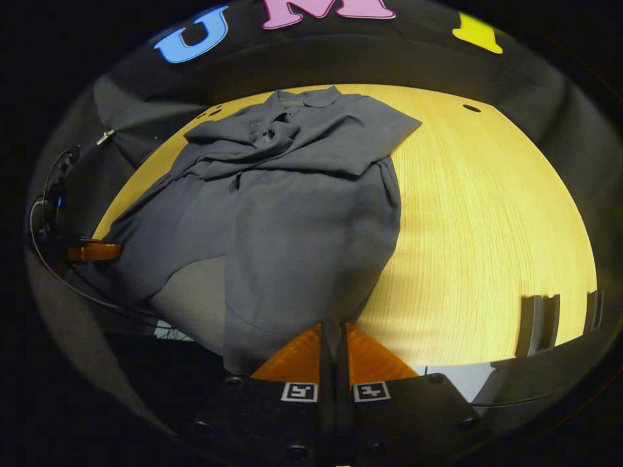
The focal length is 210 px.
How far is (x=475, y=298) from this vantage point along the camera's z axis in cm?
13.4

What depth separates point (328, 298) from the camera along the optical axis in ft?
0.518

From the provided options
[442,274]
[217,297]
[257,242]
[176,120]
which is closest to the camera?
[442,274]

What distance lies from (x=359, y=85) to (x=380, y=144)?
0.474 meters

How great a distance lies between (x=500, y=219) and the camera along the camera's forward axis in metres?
0.175

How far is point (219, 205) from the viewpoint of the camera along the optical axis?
0.257 meters

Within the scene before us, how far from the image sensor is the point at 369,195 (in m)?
0.216

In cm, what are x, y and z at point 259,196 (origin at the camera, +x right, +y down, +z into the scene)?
(-6.3, -5.0, 24.2)

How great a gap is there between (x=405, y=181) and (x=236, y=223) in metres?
0.209

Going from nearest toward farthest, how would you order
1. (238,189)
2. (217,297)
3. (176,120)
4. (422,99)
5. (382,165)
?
(217,297)
(382,165)
(238,189)
(422,99)
(176,120)

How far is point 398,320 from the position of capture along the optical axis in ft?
0.462

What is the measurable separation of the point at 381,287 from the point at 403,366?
0.302ft

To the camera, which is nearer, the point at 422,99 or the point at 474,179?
the point at 474,179

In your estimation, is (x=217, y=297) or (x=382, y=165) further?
(x=382, y=165)

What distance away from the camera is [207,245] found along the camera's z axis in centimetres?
22.2

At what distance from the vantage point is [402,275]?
165 mm

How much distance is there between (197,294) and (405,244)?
0.214 metres

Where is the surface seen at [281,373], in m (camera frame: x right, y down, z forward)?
(-0.016, 0.075, 0.077)

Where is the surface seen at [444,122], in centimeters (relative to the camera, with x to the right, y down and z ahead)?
(27.9, -27.6, 32.1)

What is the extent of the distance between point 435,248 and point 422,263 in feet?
0.078

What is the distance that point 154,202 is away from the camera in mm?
301

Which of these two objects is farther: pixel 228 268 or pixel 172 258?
pixel 172 258

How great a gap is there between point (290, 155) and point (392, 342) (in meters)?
0.274
